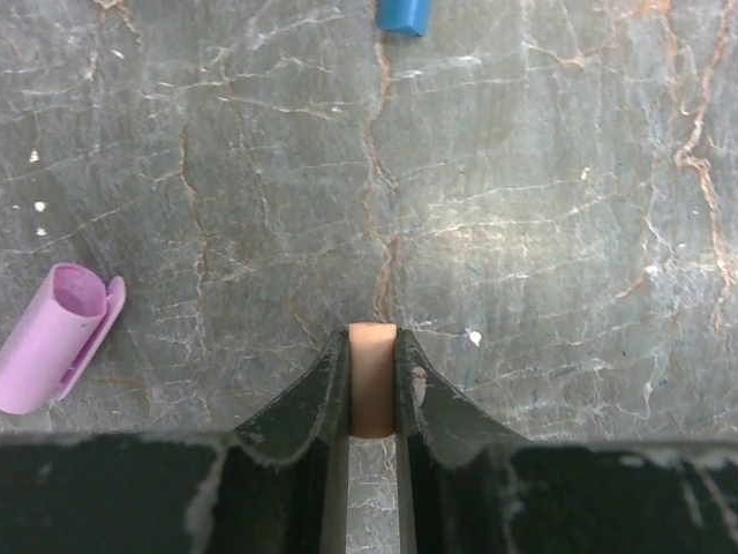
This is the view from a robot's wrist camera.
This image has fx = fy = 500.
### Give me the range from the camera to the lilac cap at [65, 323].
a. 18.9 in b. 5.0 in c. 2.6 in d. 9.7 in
b.

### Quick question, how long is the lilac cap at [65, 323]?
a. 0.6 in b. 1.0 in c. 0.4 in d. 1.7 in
d.

